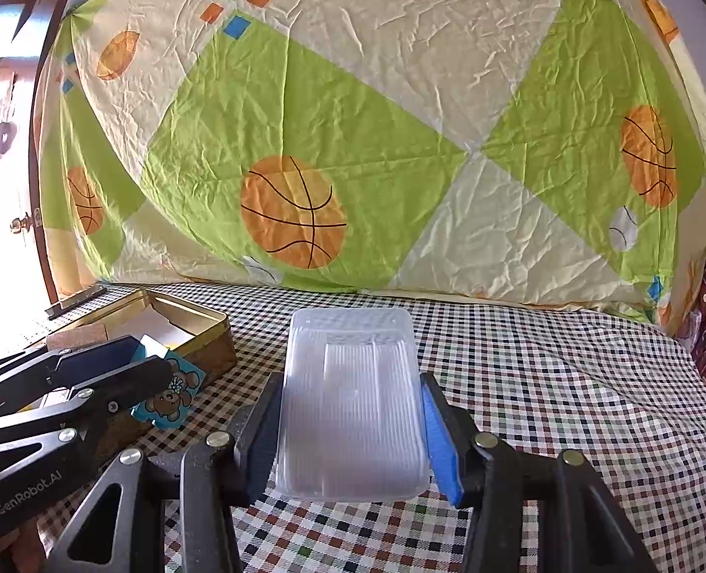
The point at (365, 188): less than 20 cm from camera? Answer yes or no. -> No.
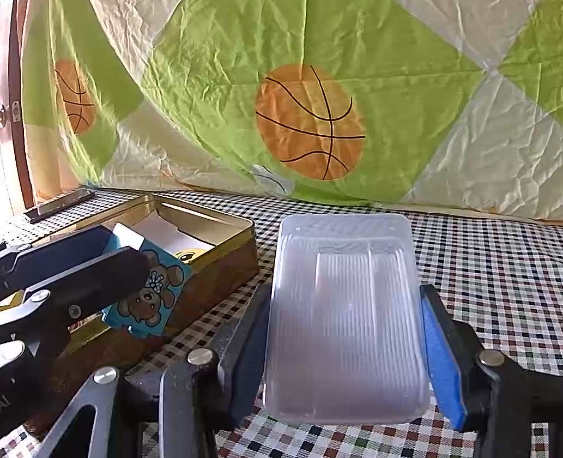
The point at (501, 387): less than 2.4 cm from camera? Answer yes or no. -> No.
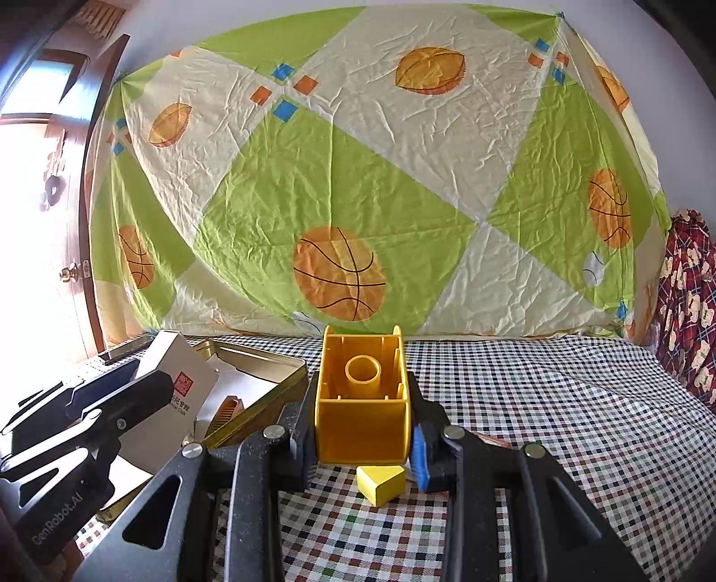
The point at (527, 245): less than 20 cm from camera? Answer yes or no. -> No.
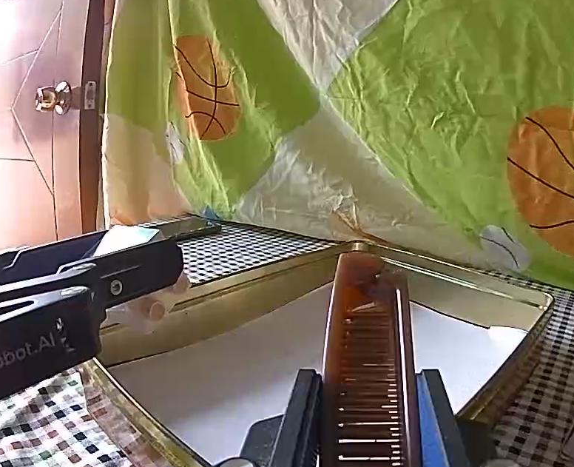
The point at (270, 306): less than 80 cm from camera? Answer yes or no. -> Yes.
